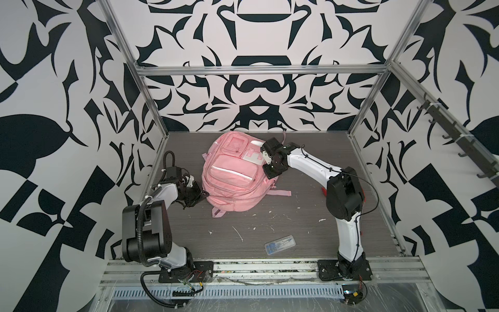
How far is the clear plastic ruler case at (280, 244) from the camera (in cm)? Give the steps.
Actual span ≈ 13.4 cm
Opposite edges: (265, 250), (295, 239)
Apparent span = √((295 - 265)² + (250 - 239)²) = 32 px
Focal length ≈ 200 px
Distance from the camera = focal length × actual span / apparent span = 200 × 13.4 / 32 = 83.8 cm
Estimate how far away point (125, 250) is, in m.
0.439
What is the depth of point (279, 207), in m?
0.926
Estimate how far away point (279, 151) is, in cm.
71.1
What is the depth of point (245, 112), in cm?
117.9
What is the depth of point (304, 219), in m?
0.890
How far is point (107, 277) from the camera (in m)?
0.747
